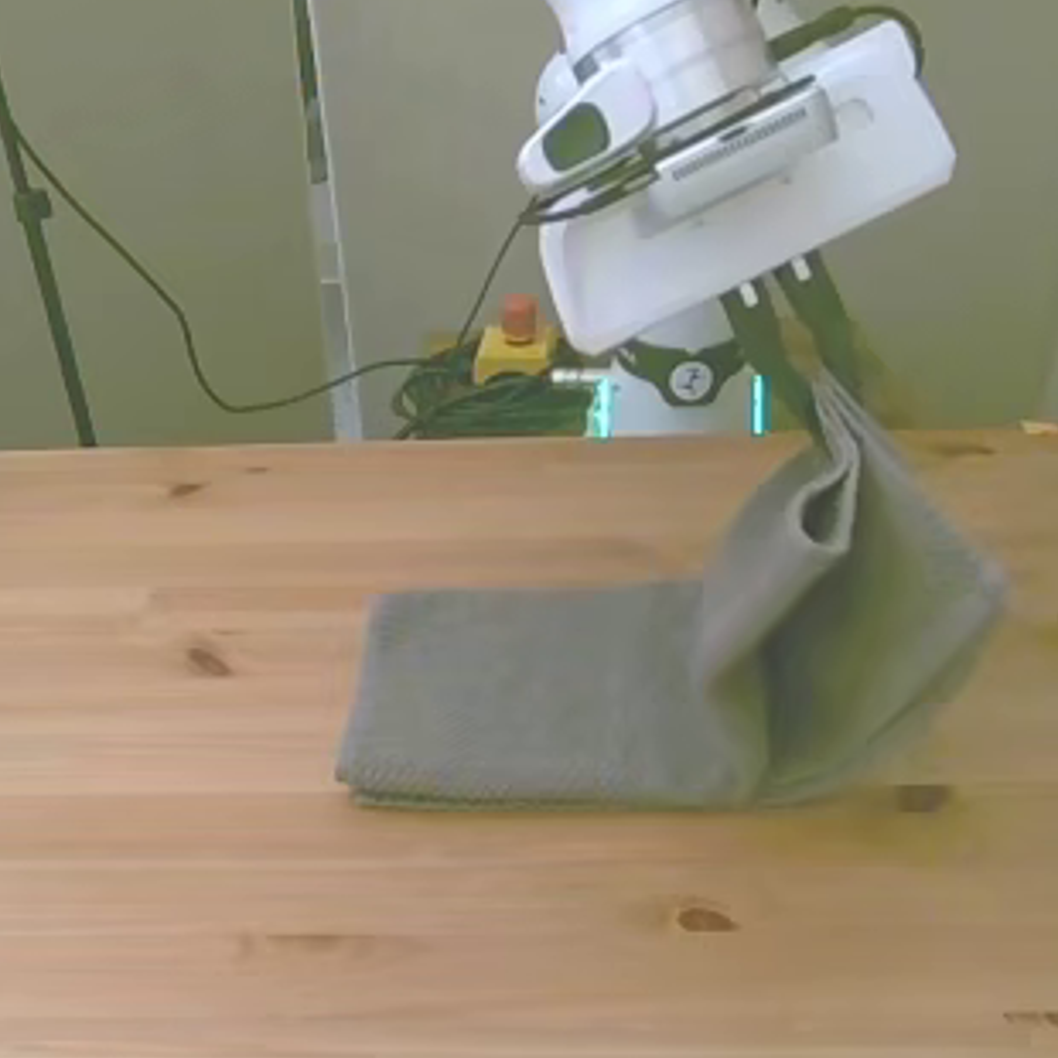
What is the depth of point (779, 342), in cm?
64.6
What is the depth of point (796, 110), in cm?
61.9
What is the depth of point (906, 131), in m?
0.619
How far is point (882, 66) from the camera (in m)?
0.614
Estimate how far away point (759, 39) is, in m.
0.605
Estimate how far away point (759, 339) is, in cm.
64.6
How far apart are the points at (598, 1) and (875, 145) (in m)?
0.143
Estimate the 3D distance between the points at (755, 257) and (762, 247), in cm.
0.6
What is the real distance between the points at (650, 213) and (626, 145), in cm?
3.7
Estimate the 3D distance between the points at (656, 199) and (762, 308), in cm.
7.3
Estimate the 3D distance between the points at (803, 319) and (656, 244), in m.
0.080
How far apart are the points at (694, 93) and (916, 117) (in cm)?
10.8
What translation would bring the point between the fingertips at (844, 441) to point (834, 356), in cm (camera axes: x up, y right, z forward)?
4.0, -1.0, -1.9
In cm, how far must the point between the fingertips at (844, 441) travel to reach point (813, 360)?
4.6
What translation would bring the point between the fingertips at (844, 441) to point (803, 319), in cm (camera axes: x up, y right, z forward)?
5.7, -2.5, -2.2
